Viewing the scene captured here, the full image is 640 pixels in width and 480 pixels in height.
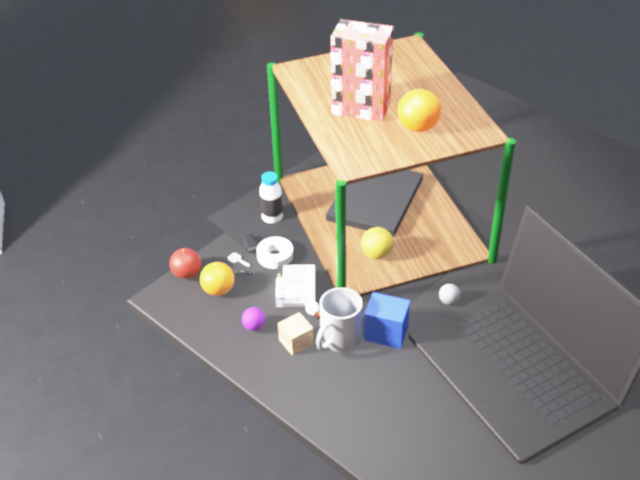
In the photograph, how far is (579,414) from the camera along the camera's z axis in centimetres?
149.4

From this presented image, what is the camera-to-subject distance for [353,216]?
1.844 metres

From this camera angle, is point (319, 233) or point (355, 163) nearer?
point (355, 163)

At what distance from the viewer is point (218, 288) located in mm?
1694

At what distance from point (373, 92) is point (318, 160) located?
45.6 cm

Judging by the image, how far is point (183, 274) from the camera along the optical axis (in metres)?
1.735

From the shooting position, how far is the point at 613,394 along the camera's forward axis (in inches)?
59.47

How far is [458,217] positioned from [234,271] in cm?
48.1

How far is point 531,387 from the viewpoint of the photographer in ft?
5.038

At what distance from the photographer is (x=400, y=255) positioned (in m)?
1.785

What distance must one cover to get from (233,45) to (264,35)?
0.145 meters

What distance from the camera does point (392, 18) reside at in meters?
3.818

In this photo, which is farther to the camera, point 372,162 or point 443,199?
point 443,199

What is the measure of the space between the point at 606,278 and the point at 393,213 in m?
0.511

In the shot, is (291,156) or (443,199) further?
(291,156)

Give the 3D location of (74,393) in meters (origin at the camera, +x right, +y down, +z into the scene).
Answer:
(-0.656, 0.410, 2.390)

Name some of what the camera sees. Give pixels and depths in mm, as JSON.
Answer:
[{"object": "mug", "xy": [340, 328], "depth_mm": 1575}, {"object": "box", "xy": [295, 285], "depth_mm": 1703}]

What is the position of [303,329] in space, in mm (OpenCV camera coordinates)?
(-30, 160, 1601)
